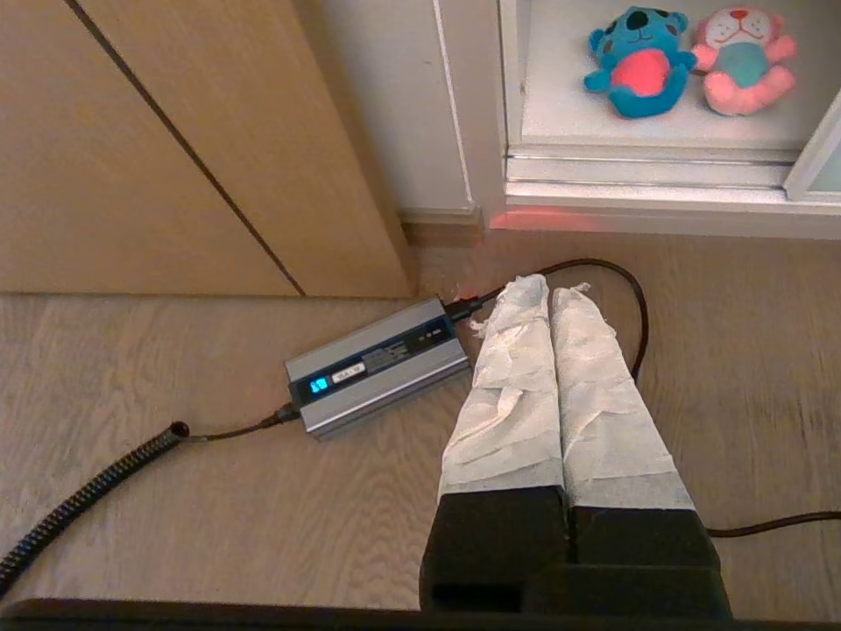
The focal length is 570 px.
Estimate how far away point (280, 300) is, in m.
0.863
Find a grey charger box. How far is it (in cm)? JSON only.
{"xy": [380, 365], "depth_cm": 74.9}
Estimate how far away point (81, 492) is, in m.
0.742
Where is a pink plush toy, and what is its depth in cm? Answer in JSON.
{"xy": [743, 45], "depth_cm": 79.9}
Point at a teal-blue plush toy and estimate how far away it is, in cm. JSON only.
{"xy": [641, 75], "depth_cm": 79.1}
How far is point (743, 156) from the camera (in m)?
0.819
